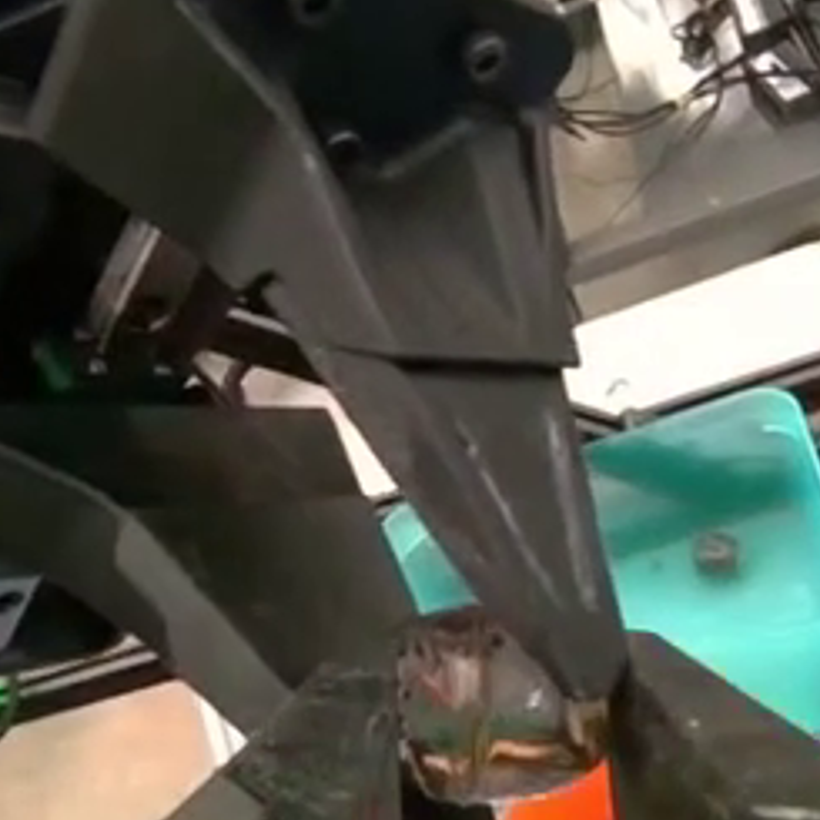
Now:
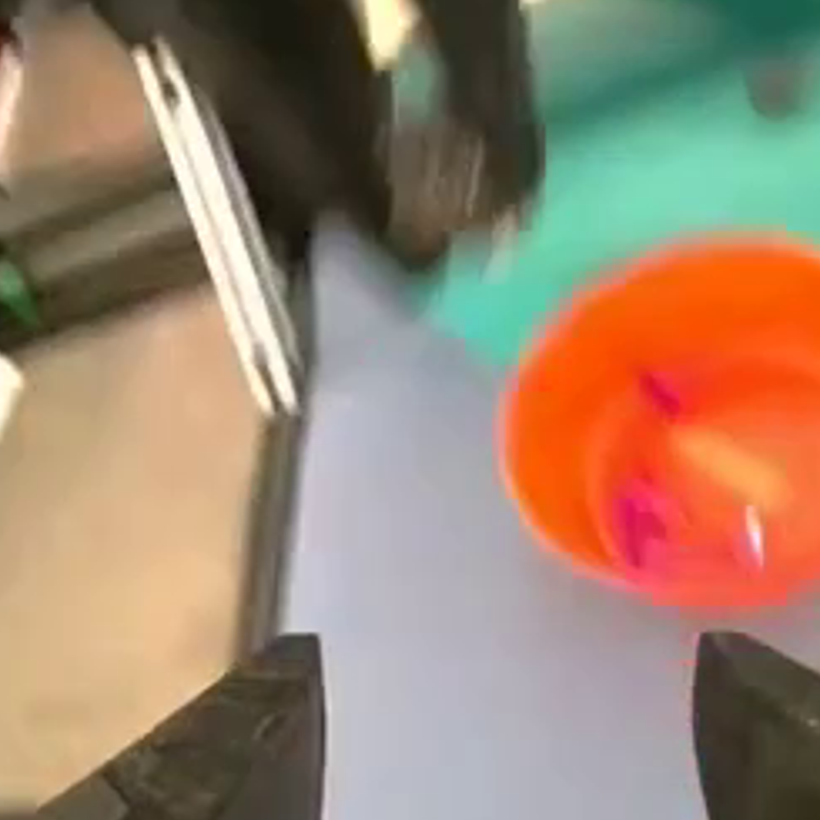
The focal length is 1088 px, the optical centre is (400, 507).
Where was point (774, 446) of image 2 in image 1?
out of view
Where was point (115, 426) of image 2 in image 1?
[57, 795]
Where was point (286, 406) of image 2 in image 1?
out of view
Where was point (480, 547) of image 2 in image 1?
out of view
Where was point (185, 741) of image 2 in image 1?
on the gripper
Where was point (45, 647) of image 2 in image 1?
out of view
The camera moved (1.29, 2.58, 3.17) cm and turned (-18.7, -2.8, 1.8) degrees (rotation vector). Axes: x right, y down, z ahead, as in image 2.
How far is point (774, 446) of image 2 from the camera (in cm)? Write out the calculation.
Same point in image 1: out of view, so can't triangulate
Estimated depth: about 34.4 cm
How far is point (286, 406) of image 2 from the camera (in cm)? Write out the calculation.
Same point in image 1: out of view, so can't triangulate
Estimated depth: about 47.3 cm
